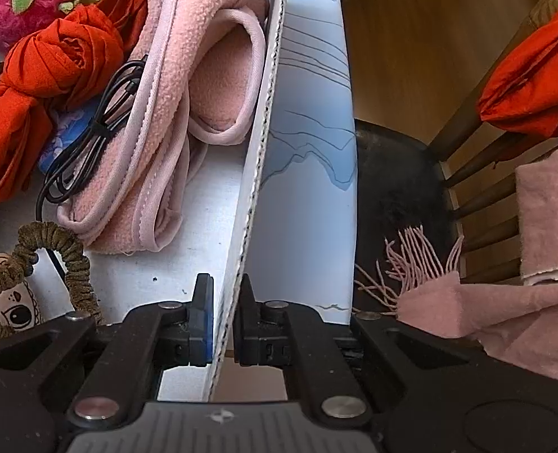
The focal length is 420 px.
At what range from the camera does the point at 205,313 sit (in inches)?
4.03

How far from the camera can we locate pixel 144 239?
17.5cm

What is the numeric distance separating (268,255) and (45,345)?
0.459 ft

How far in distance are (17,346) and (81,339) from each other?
0.014 m

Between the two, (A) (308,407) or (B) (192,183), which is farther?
(B) (192,183)

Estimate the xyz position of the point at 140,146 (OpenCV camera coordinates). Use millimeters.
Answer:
(-55, -32, 159)

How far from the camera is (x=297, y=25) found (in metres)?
0.260

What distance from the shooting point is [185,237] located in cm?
20.3

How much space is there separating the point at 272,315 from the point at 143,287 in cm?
11.2

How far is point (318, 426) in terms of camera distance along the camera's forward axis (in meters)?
0.054

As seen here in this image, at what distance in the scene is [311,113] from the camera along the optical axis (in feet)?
0.777

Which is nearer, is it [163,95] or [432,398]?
[432,398]

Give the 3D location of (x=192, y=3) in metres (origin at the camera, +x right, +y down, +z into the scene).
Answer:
(-0.034, -0.092, 0.151)

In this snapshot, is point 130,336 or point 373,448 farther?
point 130,336

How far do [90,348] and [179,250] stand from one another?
0.122 meters

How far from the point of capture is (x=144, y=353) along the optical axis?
0.073 m

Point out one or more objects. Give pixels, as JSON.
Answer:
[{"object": "open red-and-white box", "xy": [264, 124]}]

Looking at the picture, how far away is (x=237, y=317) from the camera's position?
109 mm
